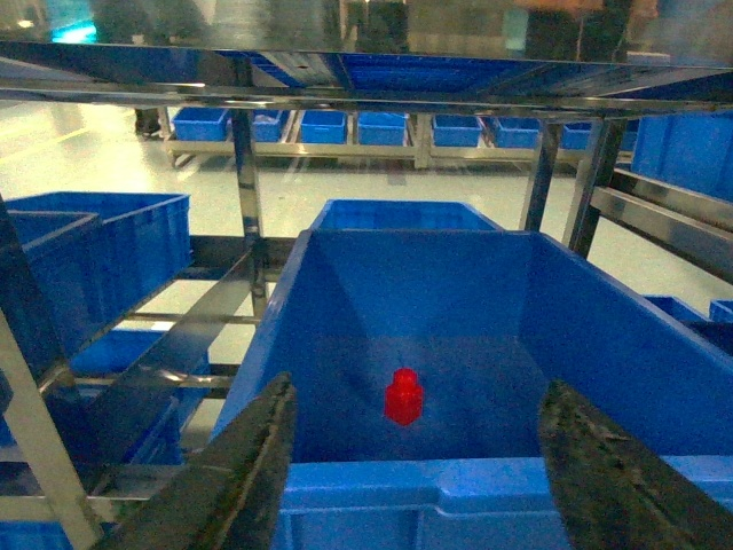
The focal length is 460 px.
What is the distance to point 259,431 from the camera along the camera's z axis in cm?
7.8

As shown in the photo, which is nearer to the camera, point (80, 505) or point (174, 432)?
point (80, 505)

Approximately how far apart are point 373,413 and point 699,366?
32.2 cm

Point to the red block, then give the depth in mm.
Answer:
(403, 397), 498 mm

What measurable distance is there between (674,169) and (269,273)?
2.961 feet

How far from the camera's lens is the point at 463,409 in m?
0.543

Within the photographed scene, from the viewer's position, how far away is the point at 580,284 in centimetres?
52.7

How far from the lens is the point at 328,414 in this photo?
1.721 ft

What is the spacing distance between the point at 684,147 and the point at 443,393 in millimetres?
746

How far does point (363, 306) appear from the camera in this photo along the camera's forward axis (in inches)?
26.97

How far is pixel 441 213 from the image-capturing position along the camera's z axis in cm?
106.0

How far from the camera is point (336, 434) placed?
0.495m

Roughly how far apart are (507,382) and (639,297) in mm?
214

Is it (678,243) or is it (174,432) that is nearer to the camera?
(678,243)

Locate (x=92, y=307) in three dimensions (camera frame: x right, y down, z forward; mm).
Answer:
(-416, 35, 670)

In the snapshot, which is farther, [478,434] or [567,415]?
[478,434]

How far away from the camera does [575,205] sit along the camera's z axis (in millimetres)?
1002

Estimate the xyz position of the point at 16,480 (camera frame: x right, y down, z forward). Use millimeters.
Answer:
(-335, 184, 426)
